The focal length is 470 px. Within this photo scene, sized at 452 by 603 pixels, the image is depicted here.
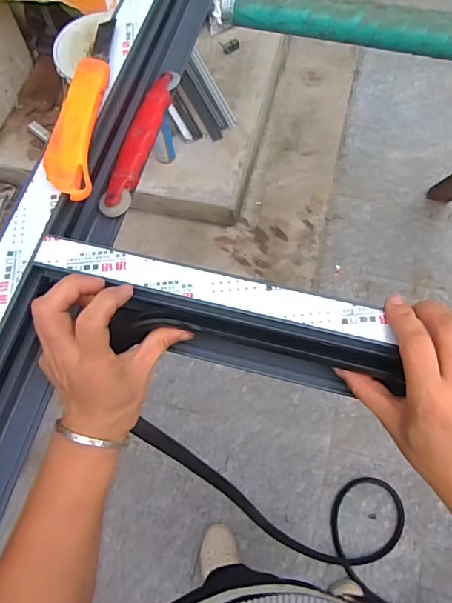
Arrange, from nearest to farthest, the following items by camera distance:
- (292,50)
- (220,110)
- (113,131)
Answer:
(113,131)
(220,110)
(292,50)

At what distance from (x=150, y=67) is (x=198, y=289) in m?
0.308

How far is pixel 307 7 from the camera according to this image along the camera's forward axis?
60.4 centimetres

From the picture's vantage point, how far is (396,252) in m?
1.650

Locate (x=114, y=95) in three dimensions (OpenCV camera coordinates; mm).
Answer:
(-108, -199, 454)

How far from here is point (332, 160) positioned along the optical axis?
1.822 meters

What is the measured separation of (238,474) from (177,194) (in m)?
0.931

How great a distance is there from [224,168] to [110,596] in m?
1.358

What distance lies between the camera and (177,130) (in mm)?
1684

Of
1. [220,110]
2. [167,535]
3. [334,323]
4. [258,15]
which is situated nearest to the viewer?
[334,323]

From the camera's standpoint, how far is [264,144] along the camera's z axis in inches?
72.54

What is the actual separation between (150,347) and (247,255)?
1.279m

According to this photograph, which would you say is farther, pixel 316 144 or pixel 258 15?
pixel 316 144

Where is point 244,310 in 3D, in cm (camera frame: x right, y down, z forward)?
(1.4, 0.7, 34.9)

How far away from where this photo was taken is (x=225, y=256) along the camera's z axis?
1.644 m

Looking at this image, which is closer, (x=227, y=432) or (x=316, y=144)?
(x=227, y=432)

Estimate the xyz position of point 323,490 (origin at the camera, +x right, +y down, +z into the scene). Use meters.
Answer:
(0.283, 0.548, 1.364)

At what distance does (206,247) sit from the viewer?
1.660 m

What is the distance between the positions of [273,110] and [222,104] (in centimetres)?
27.5

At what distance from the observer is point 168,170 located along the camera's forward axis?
1626mm

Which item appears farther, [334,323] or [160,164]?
[160,164]

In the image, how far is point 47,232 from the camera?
38.6 centimetres

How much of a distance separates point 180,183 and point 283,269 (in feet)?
1.532
